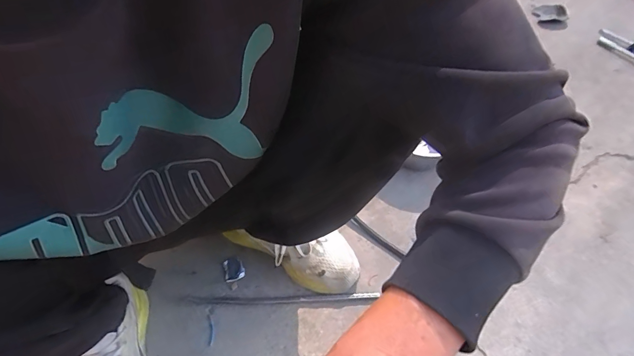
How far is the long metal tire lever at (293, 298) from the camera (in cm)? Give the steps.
Opposite edges: (193, 302), (378, 297)
Real size ~ 29.7 cm
Size in the image = sqrt((378 - 193)**2 + (302 - 297)**2) = 185 px
Focal length ~ 370 px
Depth = focal length * real size / size in the image = 370 * 29.7 / 185 = 59.4 cm
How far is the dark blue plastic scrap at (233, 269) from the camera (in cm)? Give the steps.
Opposite edges: (231, 256), (236, 281)
Real size ~ 4.3 cm
Size in the image = sqrt((236 - 231)**2 + (281 - 256)**2) = 25 px
Depth = focal length * real size / size in the image = 370 * 4.3 / 25 = 63.6 cm
